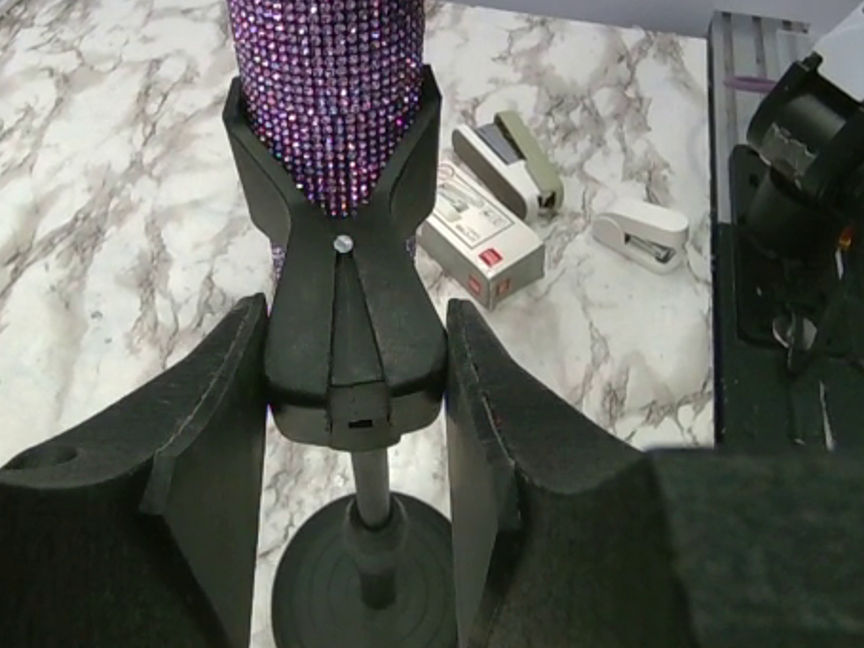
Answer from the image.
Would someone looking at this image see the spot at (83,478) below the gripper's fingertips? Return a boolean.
true
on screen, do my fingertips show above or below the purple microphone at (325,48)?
below
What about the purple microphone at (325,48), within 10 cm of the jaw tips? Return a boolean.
true
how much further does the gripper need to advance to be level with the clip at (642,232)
approx. 25.5 cm
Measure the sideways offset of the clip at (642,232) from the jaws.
right 18.5 cm
